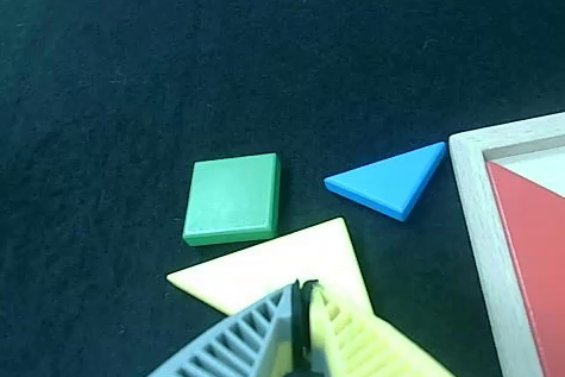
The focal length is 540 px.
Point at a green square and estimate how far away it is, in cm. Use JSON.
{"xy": [233, 202], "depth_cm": 20.1}
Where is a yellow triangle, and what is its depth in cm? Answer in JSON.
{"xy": [318, 252], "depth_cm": 18.4}
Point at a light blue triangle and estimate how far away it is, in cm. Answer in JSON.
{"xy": [389, 184], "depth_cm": 19.4}
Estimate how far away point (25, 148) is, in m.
0.250
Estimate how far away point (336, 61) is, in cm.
23.7
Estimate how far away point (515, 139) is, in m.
0.195
